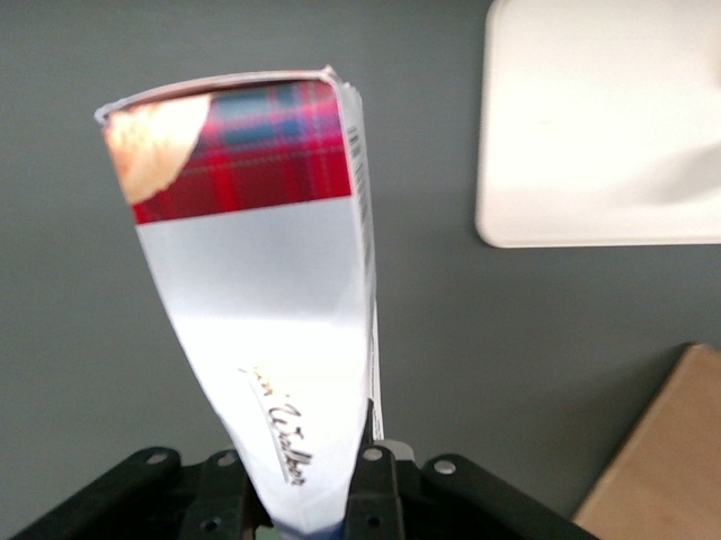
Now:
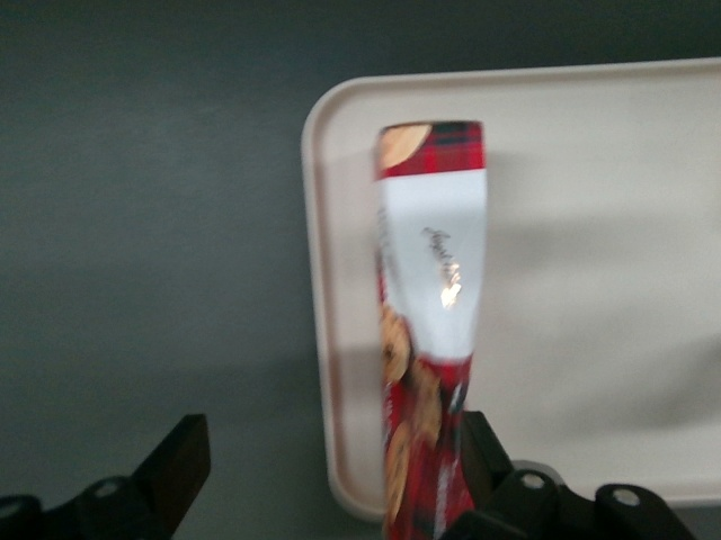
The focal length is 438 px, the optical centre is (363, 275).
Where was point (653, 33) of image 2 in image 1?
out of view
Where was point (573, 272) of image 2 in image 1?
[625, 105]
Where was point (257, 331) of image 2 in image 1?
[440, 135]
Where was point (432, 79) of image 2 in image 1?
out of view
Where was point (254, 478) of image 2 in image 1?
[427, 228]
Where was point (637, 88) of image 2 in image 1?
out of view
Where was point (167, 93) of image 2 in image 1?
out of view
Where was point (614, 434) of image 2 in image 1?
[637, 206]
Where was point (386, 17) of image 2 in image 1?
out of view
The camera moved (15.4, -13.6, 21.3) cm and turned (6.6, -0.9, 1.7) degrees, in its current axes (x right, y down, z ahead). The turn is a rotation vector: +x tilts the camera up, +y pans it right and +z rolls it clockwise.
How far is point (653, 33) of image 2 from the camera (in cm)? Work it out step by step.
In image 1: out of view, so can't triangulate
Depth ≈ 24.6 cm
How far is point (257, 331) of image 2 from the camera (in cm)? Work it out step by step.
In image 1: (440, 135)
Lens distortion: small
Without the rotation = (440, 135) rotated by (-6.6, 0.9, -1.7) degrees = (441, 186)
Disparity in x = 441 - 257 = 184 px
Pixels from centre = 441 - 363 = 78 px
Depth = (focal length * move right - pixels from centre * move ahead) / disparity = (438 * 15.4 - 78 * 21.3) / 184 = (6745.2 - 1661.4) / 184 = 5083.8 / 184 = 27.6 cm
